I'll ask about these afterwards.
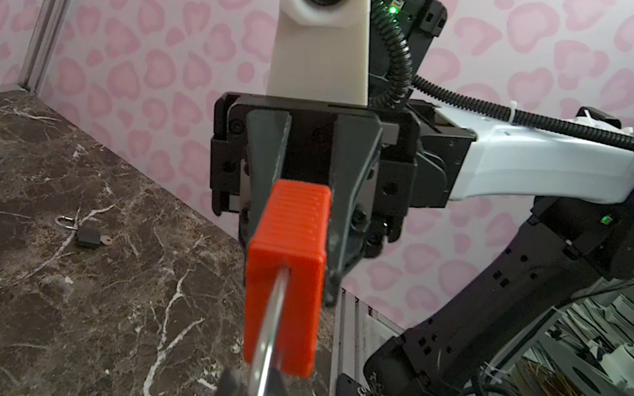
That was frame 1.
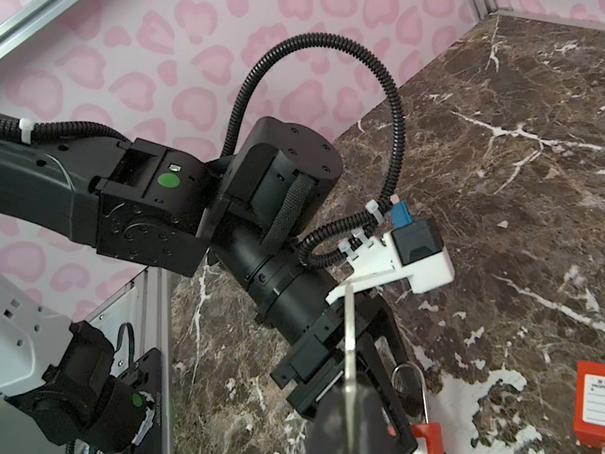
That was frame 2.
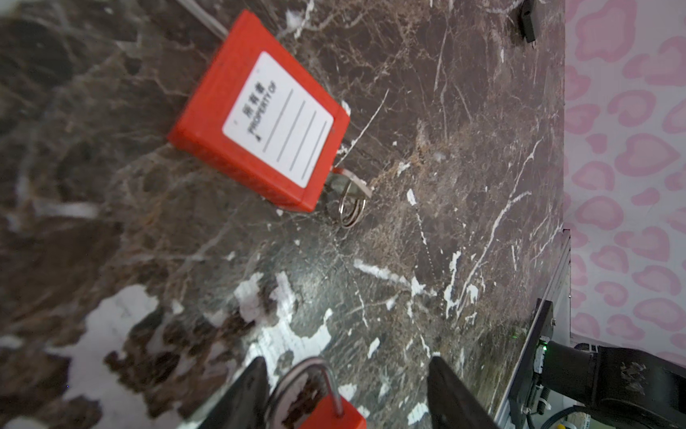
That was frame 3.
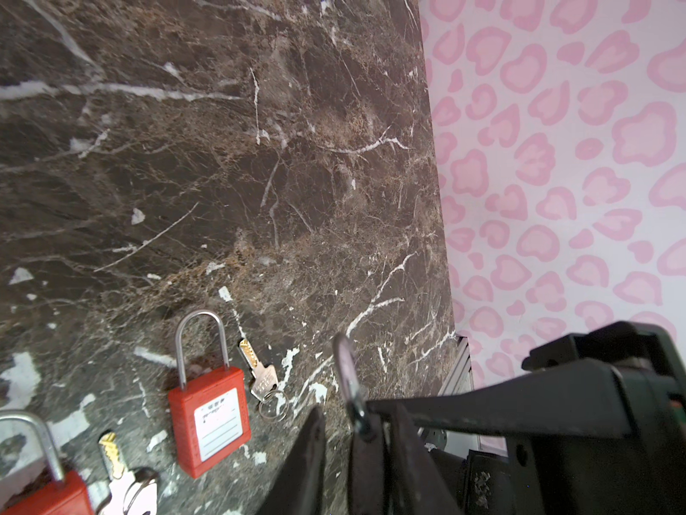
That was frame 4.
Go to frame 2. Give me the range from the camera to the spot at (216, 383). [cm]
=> 54.1 centimetres
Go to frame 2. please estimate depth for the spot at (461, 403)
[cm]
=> 35.7 centimetres
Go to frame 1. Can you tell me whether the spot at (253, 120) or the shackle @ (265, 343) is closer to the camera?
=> the shackle @ (265, 343)
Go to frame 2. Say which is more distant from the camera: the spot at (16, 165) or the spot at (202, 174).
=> the spot at (202, 174)
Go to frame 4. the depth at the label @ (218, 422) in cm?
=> 17.9 centimetres
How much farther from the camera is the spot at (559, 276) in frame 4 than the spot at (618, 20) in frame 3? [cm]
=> 11.2 centimetres
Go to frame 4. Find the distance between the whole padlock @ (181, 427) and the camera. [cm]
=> 16.9 centimetres
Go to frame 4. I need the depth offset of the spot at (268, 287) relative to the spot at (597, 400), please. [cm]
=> 15.3 centimetres
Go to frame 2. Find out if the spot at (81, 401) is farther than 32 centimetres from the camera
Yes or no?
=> yes
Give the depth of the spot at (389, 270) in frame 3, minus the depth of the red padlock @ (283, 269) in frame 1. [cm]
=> 4.3 centimetres
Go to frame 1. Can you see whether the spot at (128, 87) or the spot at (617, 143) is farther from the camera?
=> the spot at (128, 87)
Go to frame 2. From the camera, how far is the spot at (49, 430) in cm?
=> 48.3 centimetres
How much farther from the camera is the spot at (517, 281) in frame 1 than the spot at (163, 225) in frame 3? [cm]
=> 38.2 centimetres
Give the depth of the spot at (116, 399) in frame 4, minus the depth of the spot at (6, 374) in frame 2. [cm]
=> -28.2 centimetres
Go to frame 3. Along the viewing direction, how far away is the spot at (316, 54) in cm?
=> 11.5 centimetres
